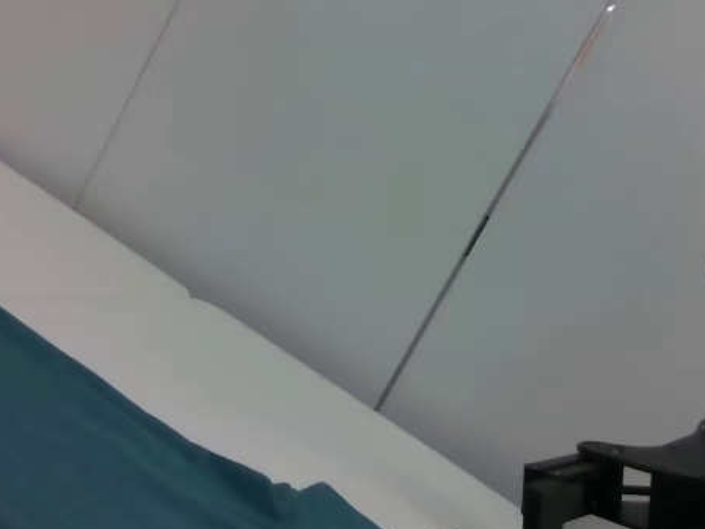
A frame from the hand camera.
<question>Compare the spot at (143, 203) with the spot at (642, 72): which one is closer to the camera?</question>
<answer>The spot at (642, 72)</answer>
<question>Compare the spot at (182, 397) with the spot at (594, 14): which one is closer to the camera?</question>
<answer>The spot at (182, 397)</answer>
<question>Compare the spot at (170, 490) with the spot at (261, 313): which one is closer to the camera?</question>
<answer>The spot at (170, 490)</answer>
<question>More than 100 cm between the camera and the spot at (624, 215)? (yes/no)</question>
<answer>No</answer>
